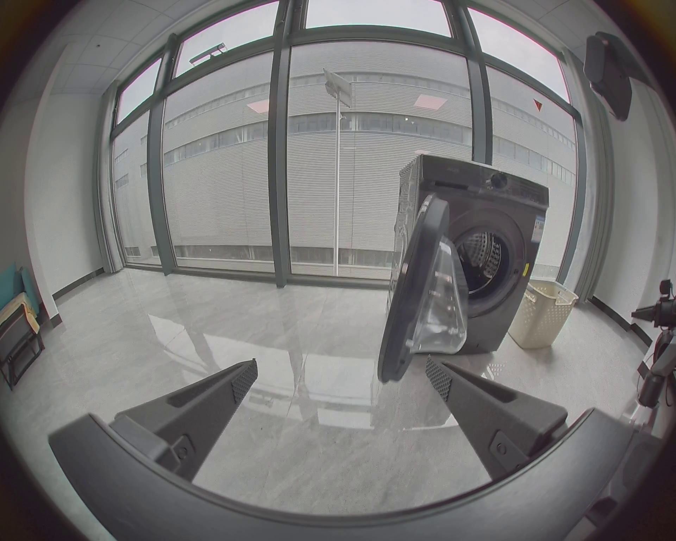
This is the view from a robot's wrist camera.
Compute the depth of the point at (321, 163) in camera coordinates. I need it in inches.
47.5 inches

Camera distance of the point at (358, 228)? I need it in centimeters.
136.0 centimeters

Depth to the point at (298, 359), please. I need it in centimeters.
78.2 centimeters

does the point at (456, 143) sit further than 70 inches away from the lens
No

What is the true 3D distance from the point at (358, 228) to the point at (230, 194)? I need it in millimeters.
1110 millimeters

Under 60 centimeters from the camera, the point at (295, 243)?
No

